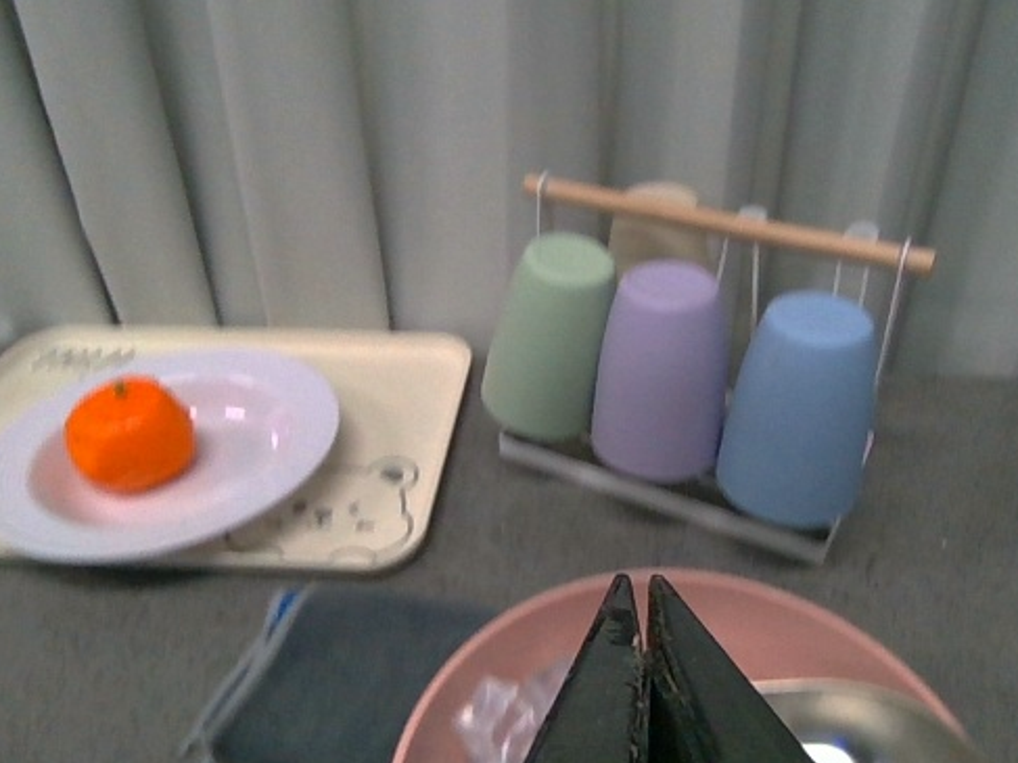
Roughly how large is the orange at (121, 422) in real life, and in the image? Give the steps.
Actual size ≈ 7.1 cm
Edge pixels: (103, 388), (156, 485)
Apparent size = √((156 - 103)² + (485 - 388)²) = 111 px
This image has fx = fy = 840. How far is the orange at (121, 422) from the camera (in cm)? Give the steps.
Distance from the camera = focal length × actual size / apparent size = 840 × 7.1 / 111 = 53.7 cm
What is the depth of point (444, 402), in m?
0.637
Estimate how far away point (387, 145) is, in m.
0.623
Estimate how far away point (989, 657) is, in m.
0.438
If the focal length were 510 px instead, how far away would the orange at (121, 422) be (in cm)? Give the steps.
Distance from the camera = focal length × actual size / apparent size = 510 × 7.1 / 111 = 32.6 cm
